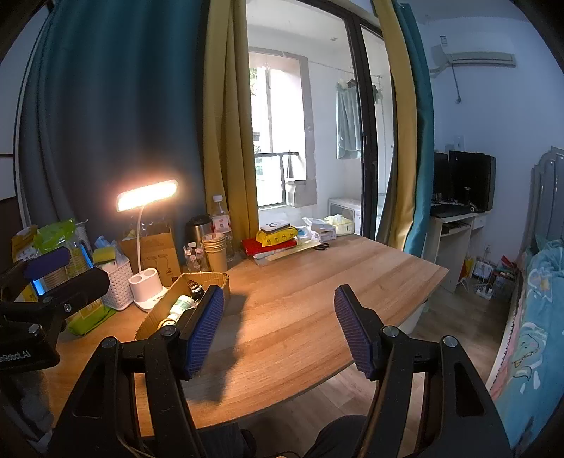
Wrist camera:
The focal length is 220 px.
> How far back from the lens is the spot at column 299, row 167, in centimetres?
258.7 centimetres
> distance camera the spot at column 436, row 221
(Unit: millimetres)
1031 millimetres
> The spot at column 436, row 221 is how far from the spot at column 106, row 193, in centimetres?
155.2 centimetres
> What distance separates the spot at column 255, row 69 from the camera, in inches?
75.7 inches
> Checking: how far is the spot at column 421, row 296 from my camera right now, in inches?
16.9 inches
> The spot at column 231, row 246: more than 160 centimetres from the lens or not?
nope
